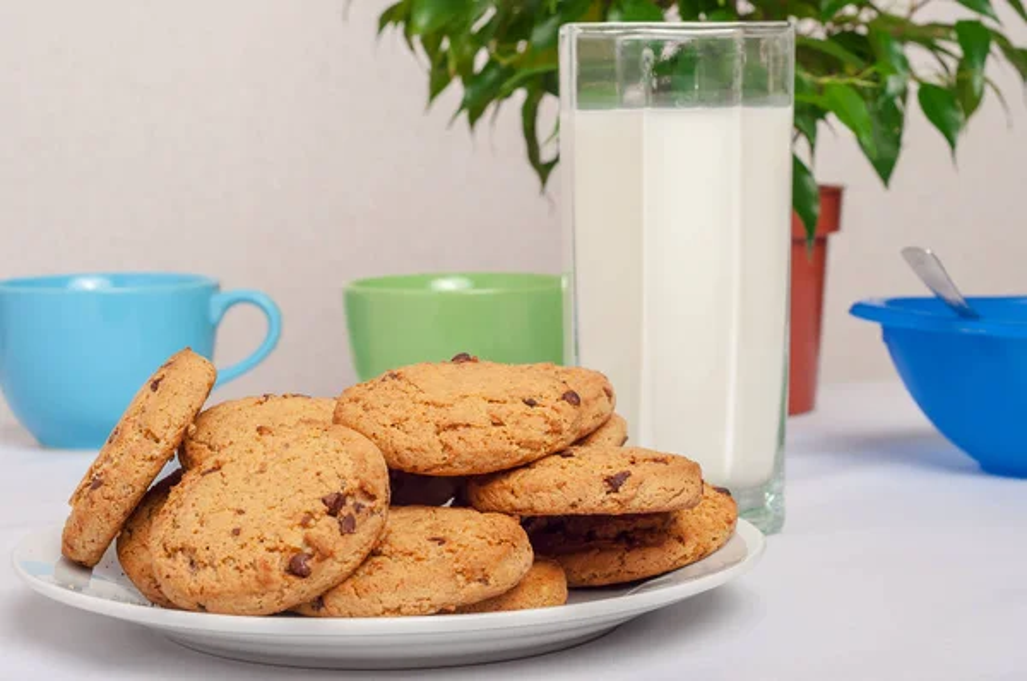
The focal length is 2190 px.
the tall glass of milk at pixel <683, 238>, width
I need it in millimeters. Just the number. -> 73
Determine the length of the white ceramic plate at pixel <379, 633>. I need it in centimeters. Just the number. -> 19.2
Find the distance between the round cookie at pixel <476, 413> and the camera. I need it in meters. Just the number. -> 0.605
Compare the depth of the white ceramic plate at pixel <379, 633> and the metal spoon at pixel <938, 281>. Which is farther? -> metal spoon
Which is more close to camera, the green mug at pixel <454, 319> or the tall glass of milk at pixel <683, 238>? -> tall glass of milk
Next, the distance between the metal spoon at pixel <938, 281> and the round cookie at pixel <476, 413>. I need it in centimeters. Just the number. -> 28.3
